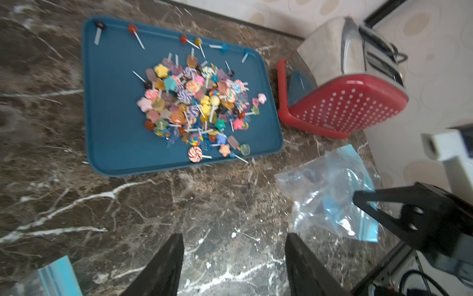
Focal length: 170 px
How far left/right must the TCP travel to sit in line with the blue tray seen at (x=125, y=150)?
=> 17.3cm to the left to line up with the blue tray.
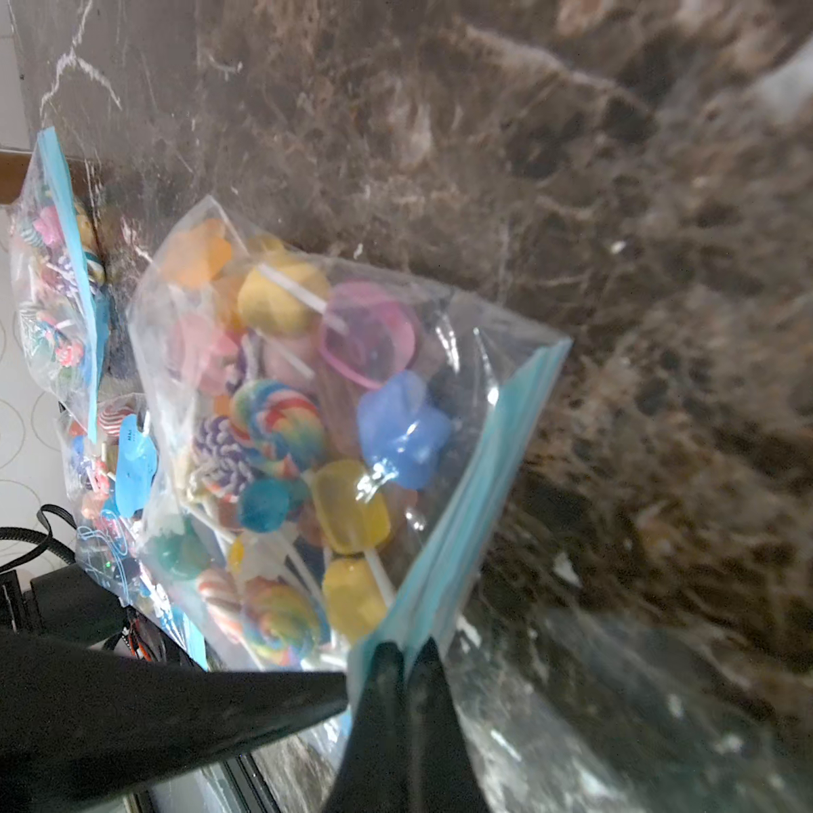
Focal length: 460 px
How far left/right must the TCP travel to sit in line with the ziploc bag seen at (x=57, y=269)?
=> 21.4cm to the left to line up with the ziploc bag seen at (x=57, y=269).
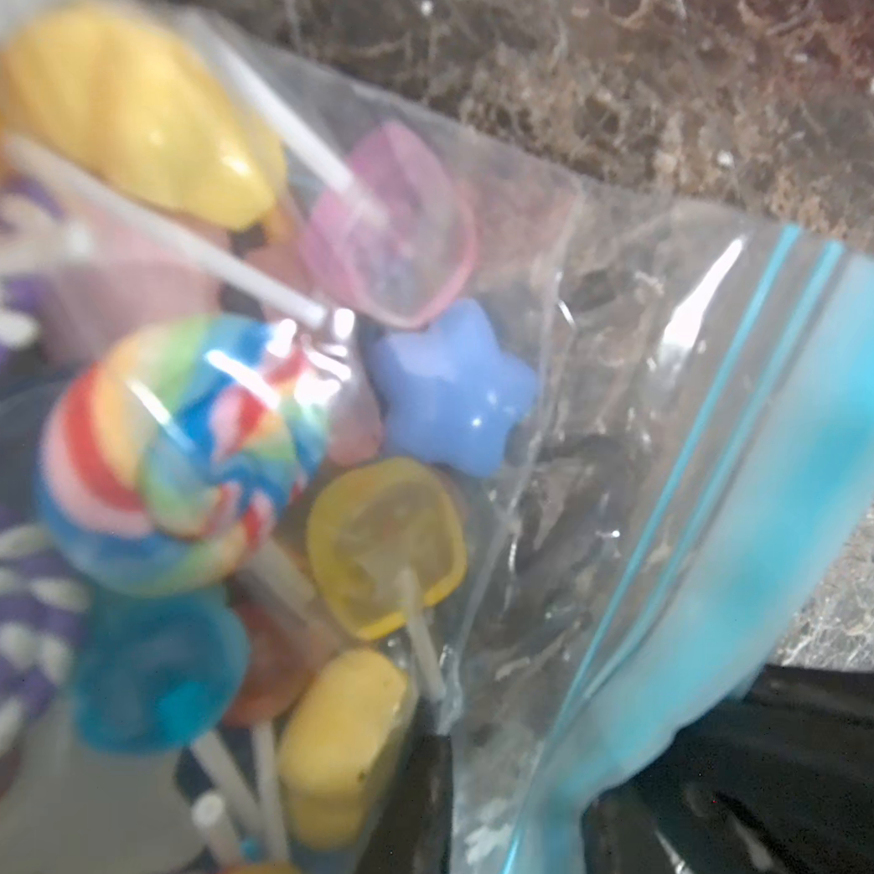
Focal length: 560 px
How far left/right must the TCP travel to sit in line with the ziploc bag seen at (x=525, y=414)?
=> 0.3cm to the right to line up with the ziploc bag seen at (x=525, y=414).
